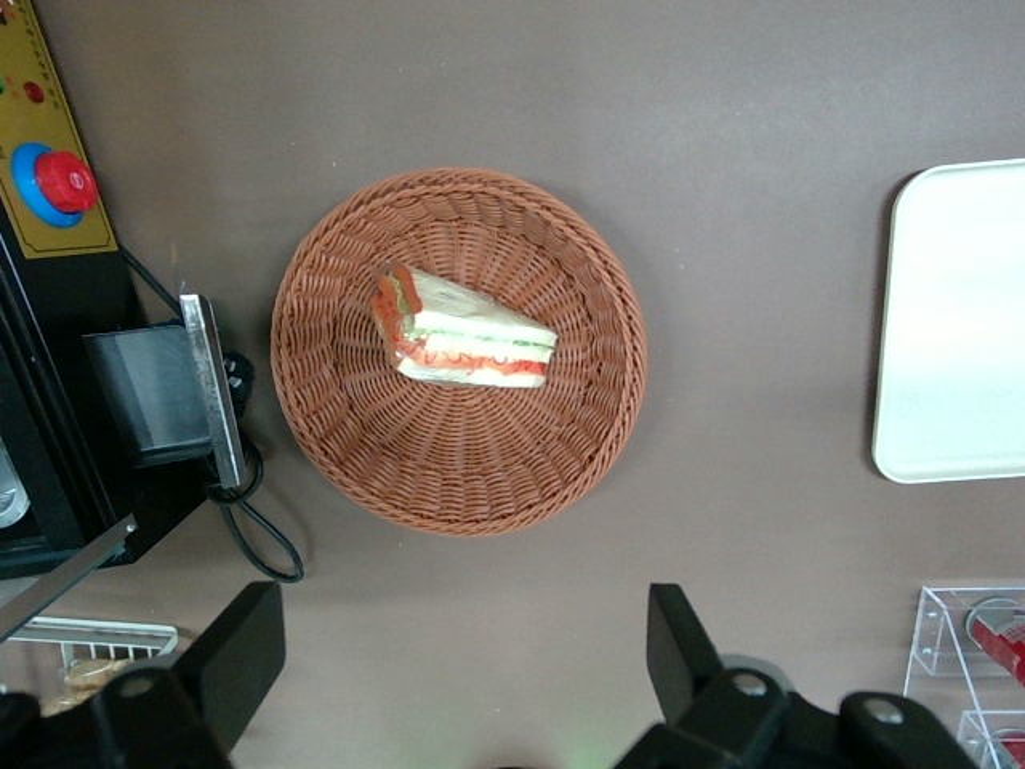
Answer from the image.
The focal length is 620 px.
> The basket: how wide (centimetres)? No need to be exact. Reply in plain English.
Just about 29 centimetres.
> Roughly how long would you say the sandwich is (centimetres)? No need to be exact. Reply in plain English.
close to 14 centimetres
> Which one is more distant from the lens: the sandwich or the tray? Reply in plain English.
The tray is deeper.
